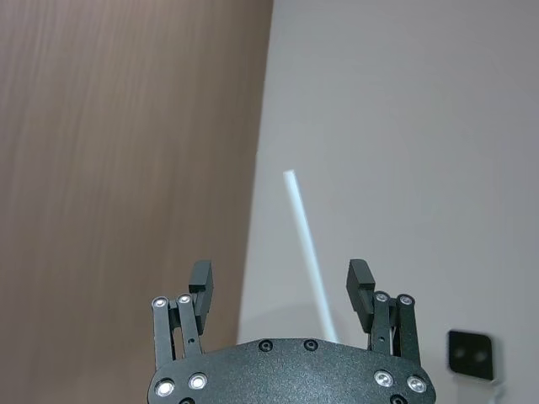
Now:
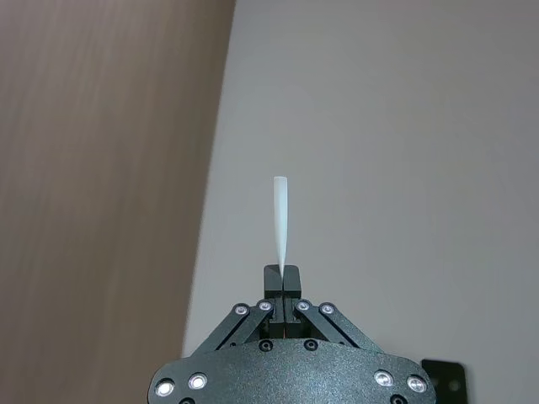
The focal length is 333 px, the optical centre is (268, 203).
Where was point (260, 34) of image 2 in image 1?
out of view
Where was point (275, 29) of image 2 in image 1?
out of view
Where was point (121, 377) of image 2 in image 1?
[231, 312]
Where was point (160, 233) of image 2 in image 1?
[249, 190]
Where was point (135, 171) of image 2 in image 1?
[218, 137]
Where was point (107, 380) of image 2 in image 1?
[219, 313]
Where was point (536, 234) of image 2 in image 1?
out of view
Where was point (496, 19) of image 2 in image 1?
out of view
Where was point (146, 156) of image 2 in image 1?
[226, 121]
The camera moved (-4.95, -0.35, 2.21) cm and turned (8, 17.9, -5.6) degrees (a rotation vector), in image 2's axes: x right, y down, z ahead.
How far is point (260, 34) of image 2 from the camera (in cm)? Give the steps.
In image 1: out of view, so can't triangulate
Depth by eye ≈ 88.1 cm
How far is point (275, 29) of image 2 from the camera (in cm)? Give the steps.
In image 1: out of view, so can't triangulate
Depth by eye ≈ 86.8 cm
